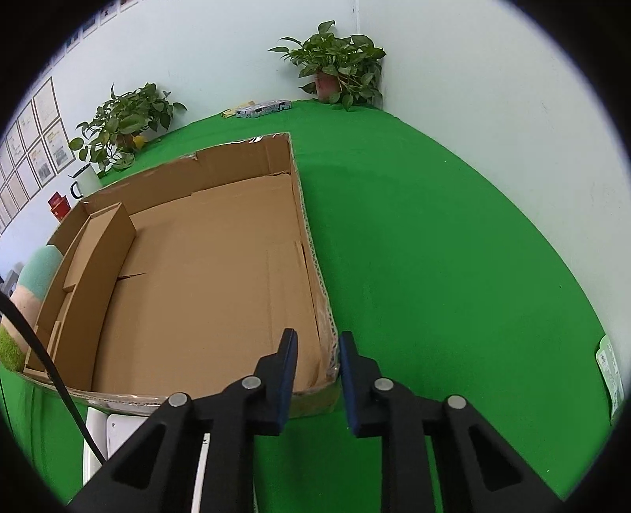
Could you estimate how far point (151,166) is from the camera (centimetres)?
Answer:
55.7 centimetres
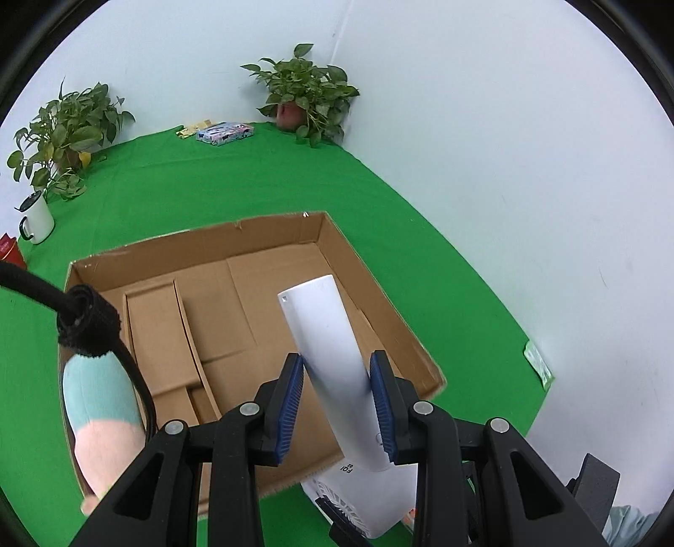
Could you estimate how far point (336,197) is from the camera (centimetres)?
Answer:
67.5 centimetres
